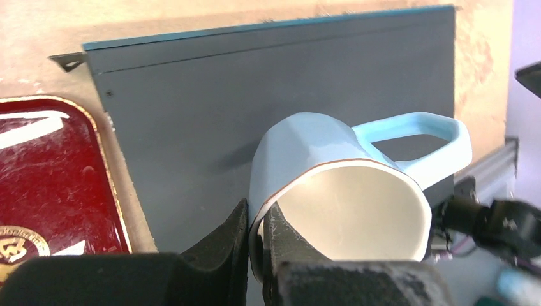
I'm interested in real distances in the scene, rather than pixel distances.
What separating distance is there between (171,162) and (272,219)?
144 millimetres

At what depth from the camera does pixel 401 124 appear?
0.481ft

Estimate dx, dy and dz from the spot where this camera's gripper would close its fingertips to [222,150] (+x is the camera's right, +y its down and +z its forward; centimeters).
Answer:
(-3.8, -2.9, 9.4)

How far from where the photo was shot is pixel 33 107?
20.1 centimetres

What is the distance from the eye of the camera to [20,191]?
0.682 feet

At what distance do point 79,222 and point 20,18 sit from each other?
15.9 centimetres

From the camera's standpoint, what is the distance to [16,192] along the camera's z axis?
20.7 cm

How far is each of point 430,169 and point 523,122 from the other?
2.231 feet

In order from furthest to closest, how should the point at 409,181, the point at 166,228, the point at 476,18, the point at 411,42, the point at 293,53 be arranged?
the point at 476,18 > the point at 411,42 > the point at 293,53 > the point at 166,228 > the point at 409,181

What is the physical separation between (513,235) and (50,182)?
1.826ft

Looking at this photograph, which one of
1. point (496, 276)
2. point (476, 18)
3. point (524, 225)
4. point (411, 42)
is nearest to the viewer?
point (411, 42)

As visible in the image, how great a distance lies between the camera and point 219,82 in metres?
0.230

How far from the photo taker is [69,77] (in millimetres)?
213

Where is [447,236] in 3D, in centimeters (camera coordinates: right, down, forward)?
(31.9, 15.0, 50.1)

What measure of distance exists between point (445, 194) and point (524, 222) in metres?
0.102

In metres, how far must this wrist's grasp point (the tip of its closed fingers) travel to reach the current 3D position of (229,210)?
0.115

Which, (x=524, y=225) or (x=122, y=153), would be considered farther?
(x=524, y=225)

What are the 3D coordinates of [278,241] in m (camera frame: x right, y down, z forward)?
(0.001, 0.027, 0.085)

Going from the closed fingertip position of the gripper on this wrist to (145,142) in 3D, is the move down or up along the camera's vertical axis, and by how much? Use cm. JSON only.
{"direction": "up", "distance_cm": 3.5}

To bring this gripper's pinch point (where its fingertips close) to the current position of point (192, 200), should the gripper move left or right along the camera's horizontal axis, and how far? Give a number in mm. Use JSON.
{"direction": "left", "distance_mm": 63}

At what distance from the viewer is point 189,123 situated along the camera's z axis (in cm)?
22.4

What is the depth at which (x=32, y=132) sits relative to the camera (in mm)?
205

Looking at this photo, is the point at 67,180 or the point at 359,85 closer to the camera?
the point at 67,180

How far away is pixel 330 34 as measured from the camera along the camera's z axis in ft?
0.910

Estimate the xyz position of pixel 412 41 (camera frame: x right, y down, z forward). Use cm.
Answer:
(17.3, -14.3, 34.1)

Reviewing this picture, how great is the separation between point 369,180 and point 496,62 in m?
0.590

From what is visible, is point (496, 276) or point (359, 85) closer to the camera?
point (359, 85)
